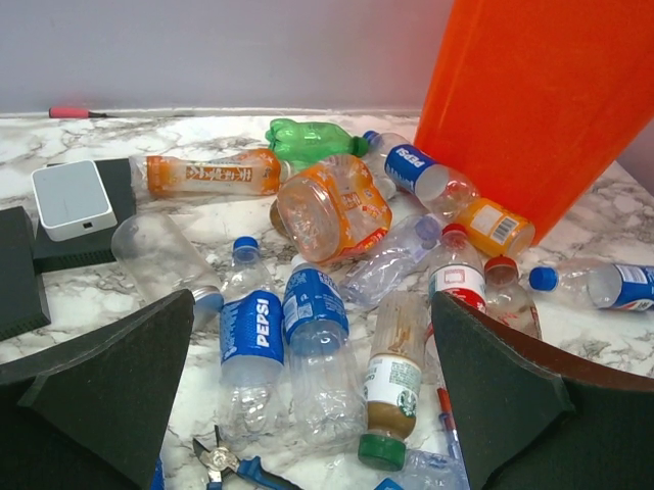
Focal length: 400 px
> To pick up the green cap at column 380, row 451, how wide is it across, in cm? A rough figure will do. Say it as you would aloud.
four centimetres
